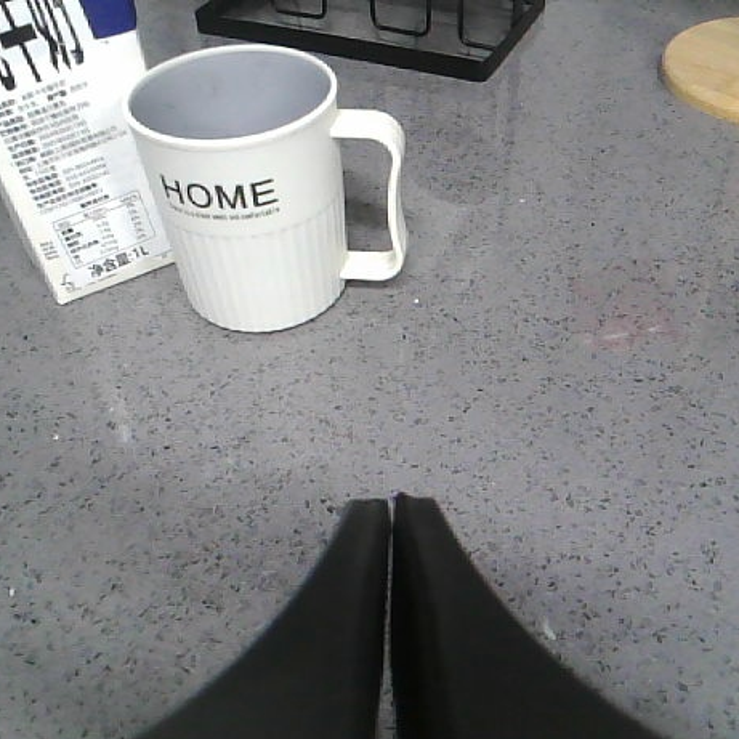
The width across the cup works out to 10.1 centimetres.
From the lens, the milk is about 33.1 centimetres away.
